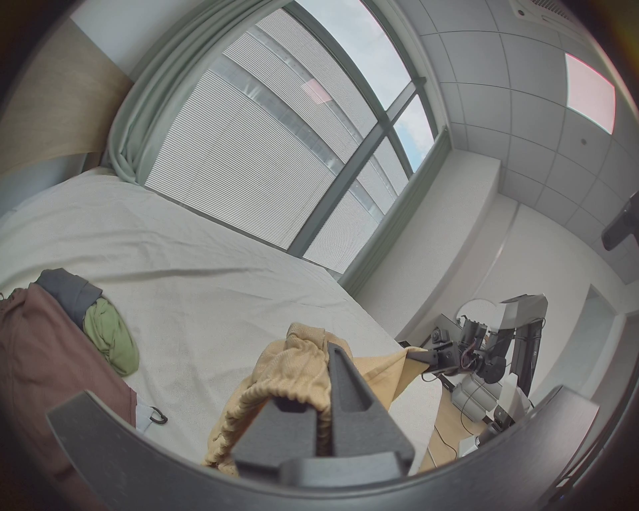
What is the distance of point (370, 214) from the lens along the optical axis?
6.051 feet

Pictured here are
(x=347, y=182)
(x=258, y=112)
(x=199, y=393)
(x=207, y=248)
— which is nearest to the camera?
(x=199, y=393)

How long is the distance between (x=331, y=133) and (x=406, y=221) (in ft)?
4.72

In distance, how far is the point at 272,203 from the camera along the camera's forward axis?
4.245ft

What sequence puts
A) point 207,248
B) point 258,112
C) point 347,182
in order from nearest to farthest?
point 207,248
point 258,112
point 347,182

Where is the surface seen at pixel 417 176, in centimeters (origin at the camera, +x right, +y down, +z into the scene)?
(121.8, -97.4, 181.8)

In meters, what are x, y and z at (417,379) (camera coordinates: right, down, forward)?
(0.527, 0.655, 0.711)

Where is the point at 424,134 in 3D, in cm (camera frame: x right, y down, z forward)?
(136.2, -156.5, 170.4)

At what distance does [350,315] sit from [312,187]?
107.0 cm

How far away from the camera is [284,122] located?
1007mm

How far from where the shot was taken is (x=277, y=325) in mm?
542

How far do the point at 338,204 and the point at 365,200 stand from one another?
35.6 centimetres

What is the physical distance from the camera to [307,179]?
4.454ft

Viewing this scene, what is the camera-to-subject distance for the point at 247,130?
91.1cm

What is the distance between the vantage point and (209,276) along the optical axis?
526mm

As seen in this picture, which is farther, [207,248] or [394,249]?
[394,249]

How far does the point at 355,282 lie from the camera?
6.801 feet

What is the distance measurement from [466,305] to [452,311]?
0.700 feet

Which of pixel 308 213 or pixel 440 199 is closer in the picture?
pixel 308 213

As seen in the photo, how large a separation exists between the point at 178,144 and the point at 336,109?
3.923ft

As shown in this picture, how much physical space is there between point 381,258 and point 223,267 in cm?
191.8

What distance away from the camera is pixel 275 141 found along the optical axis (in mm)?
1049

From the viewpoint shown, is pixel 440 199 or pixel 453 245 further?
pixel 440 199
